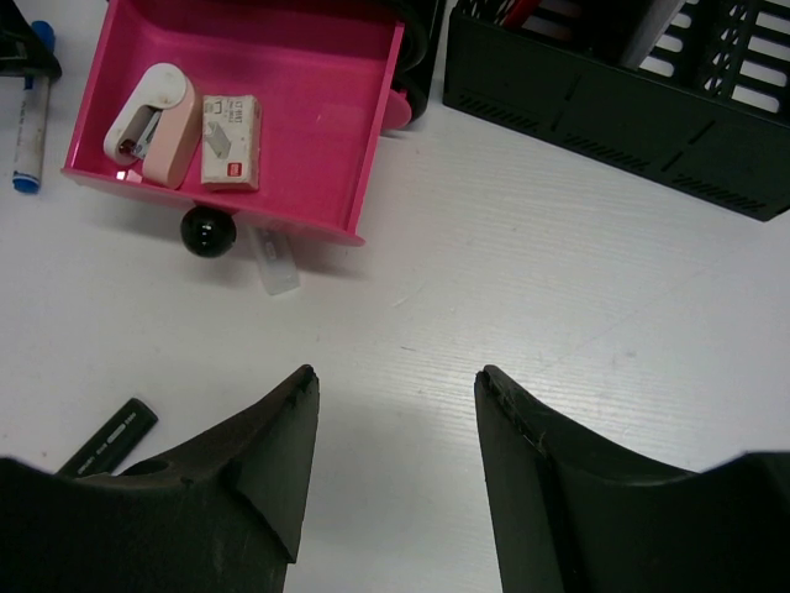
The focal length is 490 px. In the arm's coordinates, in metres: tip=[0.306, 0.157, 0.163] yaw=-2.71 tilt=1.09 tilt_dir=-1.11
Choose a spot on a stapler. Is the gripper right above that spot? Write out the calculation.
Stapler: pixel (154, 109)
Where the gripper would land: (411, 401)
Error right in the image ≈ -0.143 m
Error up in the image ≈ 0.163 m
Image right, in the arm's axes = (cos(yaw), sin(yaw)) = (cos(-2.71), sin(-2.71)) = (-0.908, -0.418)
Image up, in the arm's axes = (-sin(yaw), cos(yaw)) = (0.418, -0.908)
Move = error right * image right + error up * image up = -0.143 * (-0.908, -0.418) + 0.163 * (0.418, -0.908) = (0.198, -0.088) m
Goal = tip + move = (0.306, 0.157) + (0.198, -0.088) = (0.504, 0.069) m
Length of the move = sqrt(0.198^2 + (-0.088)^2) = 0.217 m
Lined up (within 0.02 m)? 0.217 >= 0.02, so no
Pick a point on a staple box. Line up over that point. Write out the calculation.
Staple box: pixel (232, 125)
Where the gripper would land: (411, 401)
Error right in the image ≈ -0.098 m
Error up in the image ≈ 0.154 m
Image right, in the arm's axes = (cos(yaw), sin(yaw)) = (cos(-2.71), sin(-2.71)) = (-0.908, -0.418)
Image up, in the arm's axes = (-sin(yaw), cos(yaw)) = (0.418, -0.908)
Move = error right * image right + error up * image up = -0.098 * (-0.908, -0.418) + 0.154 * (0.418, -0.908) = (0.153, -0.099) m
Goal = tip + move = (0.306, 0.157) + (0.153, -0.099) = (0.459, 0.058) m
Length of the move = sqrt(0.153^2 + (-0.099)^2) = 0.182 m
Lined up to begin with (within 0.02 m)? 0.182 >= 0.02, so no
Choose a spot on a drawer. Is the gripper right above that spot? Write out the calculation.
Drawer: pixel (358, 136)
Where the gripper would land: (411, 401)
Error right in the image ≈ -0.027 m
Error up in the image ≈ 0.152 m
Image right, in the arm's axes = (cos(yaw), sin(yaw)) = (cos(-2.71), sin(-2.71)) = (-0.908, -0.418)
Image up, in the arm's axes = (-sin(yaw), cos(yaw)) = (0.418, -0.908)
Move = error right * image right + error up * image up = -0.027 * (-0.908, -0.418) + 0.152 * (0.418, -0.908) = (0.088, -0.127) m
Goal = tip + move = (0.306, 0.157) + (0.088, -0.127) = (0.394, 0.030) m
Length of the move = sqrt(0.088^2 + (-0.127)^2) = 0.155 m
Lined up (within 0.02 m)? 0.155 >= 0.02, so no
